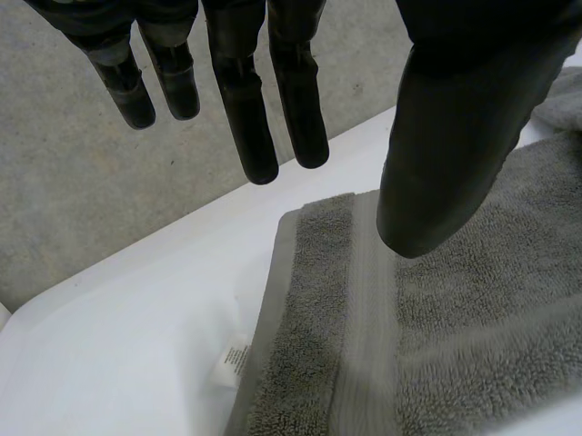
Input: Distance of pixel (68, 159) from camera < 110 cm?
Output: yep
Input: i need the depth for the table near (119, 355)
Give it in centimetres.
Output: The table near (119, 355) sits about 34.7 cm away.
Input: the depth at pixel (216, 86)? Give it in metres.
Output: 0.655 m.
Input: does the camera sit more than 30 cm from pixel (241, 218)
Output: yep
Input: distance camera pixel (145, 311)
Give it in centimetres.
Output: Around 40.7 cm.
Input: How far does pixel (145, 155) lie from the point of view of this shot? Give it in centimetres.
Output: 63.7 cm, roughly.
